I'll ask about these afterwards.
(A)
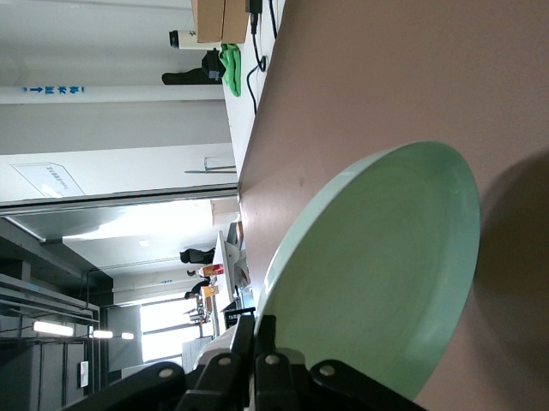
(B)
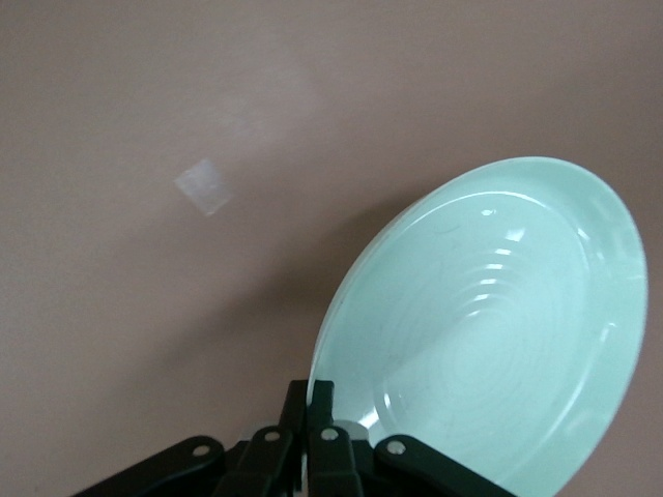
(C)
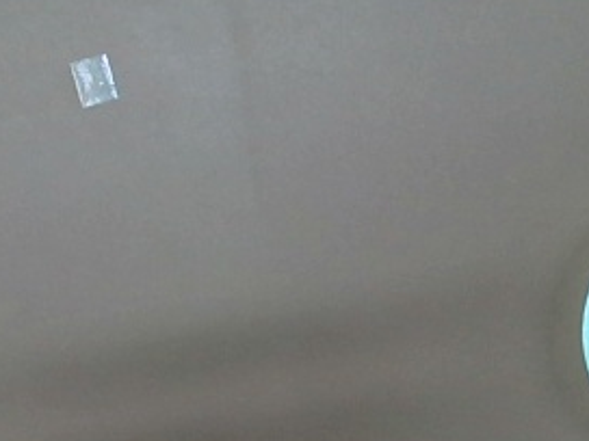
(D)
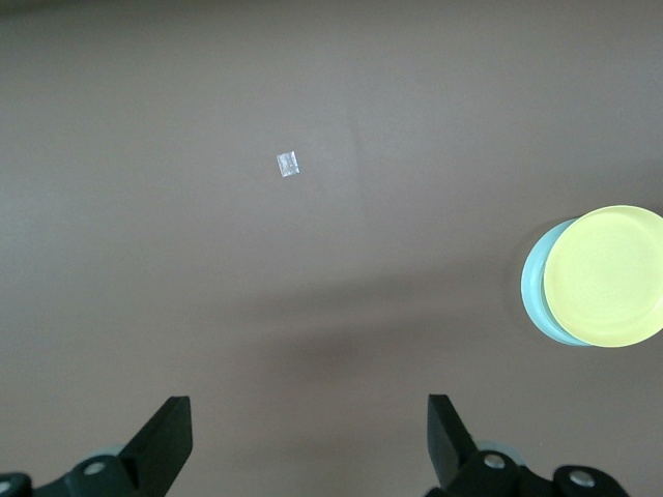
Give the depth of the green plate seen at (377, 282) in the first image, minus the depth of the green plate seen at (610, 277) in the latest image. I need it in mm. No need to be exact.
-284 millimeters

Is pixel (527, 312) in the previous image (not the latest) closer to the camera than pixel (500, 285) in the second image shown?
no

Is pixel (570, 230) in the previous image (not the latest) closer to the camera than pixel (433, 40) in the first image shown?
no

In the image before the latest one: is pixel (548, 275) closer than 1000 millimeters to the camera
yes

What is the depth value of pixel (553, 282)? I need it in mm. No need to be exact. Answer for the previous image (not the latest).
567 millimeters

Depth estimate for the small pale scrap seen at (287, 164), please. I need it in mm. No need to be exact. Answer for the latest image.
531 millimeters

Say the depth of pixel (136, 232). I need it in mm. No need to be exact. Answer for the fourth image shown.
549 millimeters

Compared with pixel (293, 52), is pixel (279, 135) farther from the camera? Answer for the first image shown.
yes

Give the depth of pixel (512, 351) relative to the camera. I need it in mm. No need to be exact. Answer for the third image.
569 millimeters

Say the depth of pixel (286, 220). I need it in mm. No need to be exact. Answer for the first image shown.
690 millimeters

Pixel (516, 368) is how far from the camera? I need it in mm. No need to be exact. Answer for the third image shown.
570 millimeters

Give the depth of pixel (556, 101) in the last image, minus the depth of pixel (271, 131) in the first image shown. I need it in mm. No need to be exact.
-210 millimeters

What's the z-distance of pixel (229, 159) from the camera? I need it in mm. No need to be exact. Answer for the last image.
532 millimeters

